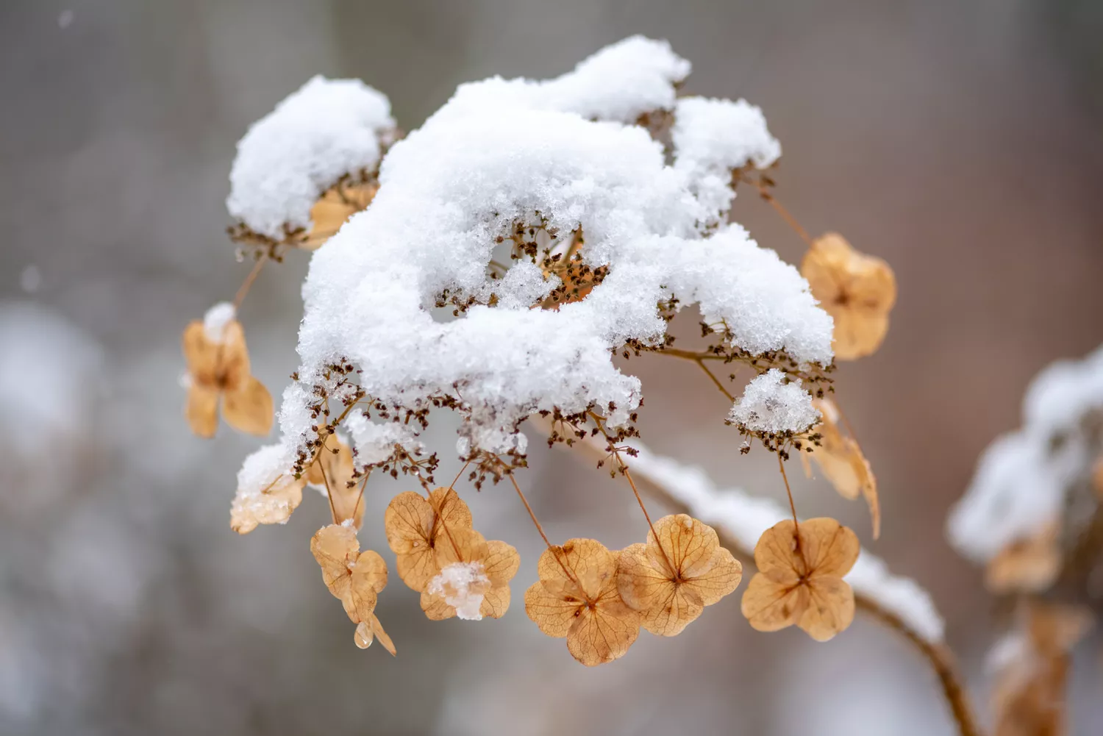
I need to know: is the four-petaled dried flower at pixel [844, 462] nearer the camera than the clump of fresh snow at pixel [560, 191] is?
[1] No
[2] Yes
Answer: 1
Compute the norm of the vector from the clump of fresh snow at pixel [560, 191] to the four-petaled dried flower at pixel [844, 462].
[1] 0.10m
[2] 0.01m
[3] 0.02m
[4] 0.05m
Answer: 1
Which lies at the greater depth: the spot at pixel [307, 176] or the spot at pixel [366, 451]?
[1] the spot at pixel [366, 451]
[2] the spot at pixel [307, 176]
Answer: 2
